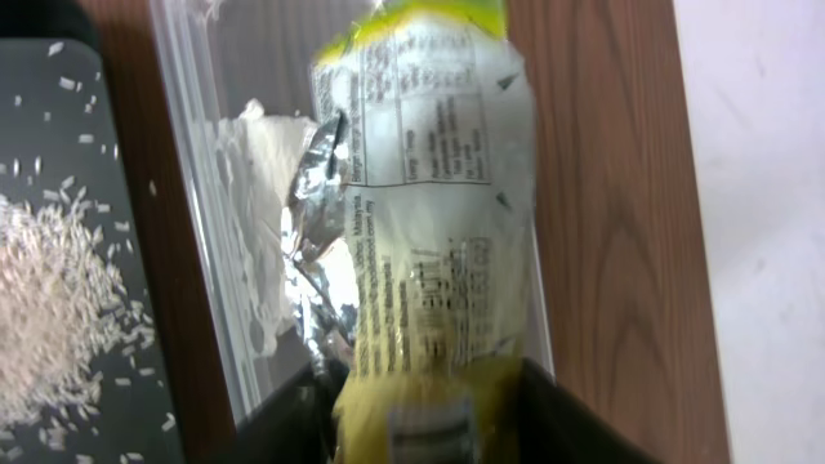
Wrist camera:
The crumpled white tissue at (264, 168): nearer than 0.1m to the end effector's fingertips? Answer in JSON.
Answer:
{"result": false}
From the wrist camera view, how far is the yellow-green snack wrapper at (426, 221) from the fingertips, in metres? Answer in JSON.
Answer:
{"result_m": 0.042}
